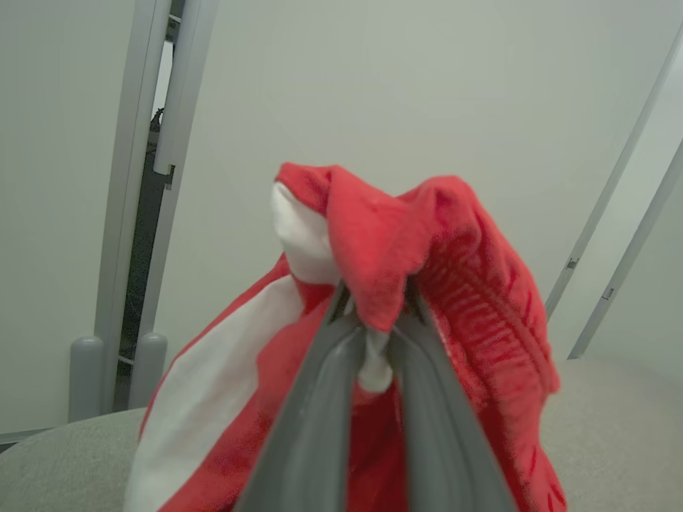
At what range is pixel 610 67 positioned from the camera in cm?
76.5

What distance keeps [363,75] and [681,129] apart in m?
0.893

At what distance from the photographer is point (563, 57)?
0.678 meters

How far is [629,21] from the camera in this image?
72.4 cm

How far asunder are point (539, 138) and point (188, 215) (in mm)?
742

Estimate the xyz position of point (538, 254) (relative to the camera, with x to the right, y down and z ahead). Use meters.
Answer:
(0.577, -0.003, 0.963)

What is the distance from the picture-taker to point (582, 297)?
1023 millimetres

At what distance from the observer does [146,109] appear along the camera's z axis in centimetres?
43.3

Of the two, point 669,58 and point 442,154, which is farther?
point 669,58

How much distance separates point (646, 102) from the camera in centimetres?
88.0

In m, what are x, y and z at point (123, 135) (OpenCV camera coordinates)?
(-0.257, -0.143, 0.433)

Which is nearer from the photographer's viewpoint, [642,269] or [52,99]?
[52,99]

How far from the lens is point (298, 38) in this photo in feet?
1.524

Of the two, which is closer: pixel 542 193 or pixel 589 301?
pixel 542 193

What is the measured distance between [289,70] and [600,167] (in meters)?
0.936

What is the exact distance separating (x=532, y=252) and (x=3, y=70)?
42.10 inches

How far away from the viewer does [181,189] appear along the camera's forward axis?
0.485m
